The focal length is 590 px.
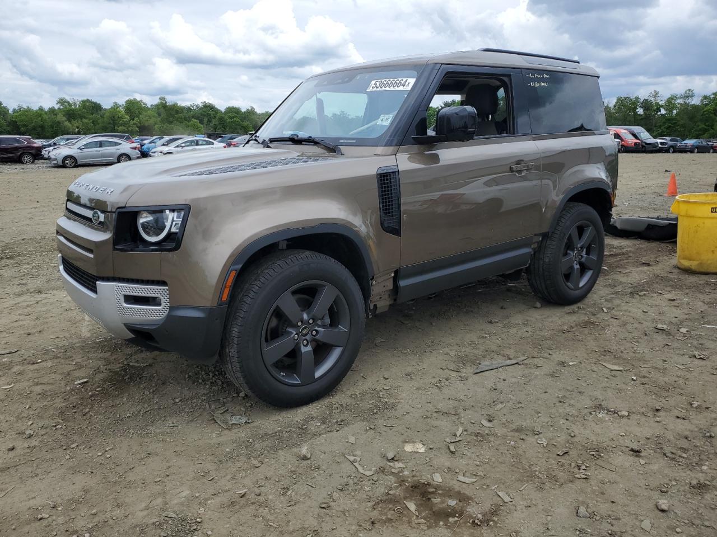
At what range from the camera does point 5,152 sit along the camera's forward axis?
104 ft

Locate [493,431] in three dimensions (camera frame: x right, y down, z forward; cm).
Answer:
(74, 89, 325)

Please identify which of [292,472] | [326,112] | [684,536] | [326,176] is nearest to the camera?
[684,536]

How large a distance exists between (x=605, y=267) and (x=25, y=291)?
20.0 ft

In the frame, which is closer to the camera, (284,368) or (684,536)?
(684,536)

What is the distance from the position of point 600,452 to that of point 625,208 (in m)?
8.62

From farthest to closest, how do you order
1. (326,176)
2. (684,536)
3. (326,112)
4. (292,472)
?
(326,112), (326,176), (292,472), (684,536)

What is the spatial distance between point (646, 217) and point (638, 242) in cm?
93

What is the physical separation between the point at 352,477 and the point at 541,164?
9.88ft

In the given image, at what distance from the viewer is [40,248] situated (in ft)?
25.7

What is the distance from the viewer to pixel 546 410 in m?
3.46

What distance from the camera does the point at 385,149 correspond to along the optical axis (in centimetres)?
378

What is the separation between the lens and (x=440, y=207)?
398cm

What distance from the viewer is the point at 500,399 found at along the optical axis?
11.9 ft

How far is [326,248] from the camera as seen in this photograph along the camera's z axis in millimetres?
3742

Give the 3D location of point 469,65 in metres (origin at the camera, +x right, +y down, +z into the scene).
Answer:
(0.81, -1.49, 4.35)

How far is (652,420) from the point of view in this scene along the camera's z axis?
3326mm

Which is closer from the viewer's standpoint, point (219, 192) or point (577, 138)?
point (219, 192)

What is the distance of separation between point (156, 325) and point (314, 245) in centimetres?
108

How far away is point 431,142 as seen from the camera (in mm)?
3861

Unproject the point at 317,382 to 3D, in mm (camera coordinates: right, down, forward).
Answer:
(-245, 681, 3529)

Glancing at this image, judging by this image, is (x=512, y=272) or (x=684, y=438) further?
(x=512, y=272)

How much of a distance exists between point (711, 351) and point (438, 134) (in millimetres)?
2522
